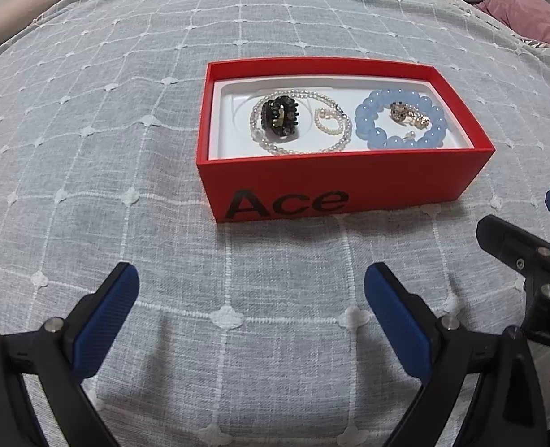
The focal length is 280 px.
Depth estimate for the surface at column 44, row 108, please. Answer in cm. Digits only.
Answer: 22.3
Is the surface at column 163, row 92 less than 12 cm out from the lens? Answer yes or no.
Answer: no
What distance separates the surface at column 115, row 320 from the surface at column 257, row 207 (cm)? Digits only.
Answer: 9.7
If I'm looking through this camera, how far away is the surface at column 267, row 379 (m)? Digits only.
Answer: 0.130
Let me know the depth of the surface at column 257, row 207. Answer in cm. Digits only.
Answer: 15.4
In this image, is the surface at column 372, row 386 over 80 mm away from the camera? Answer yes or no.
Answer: yes
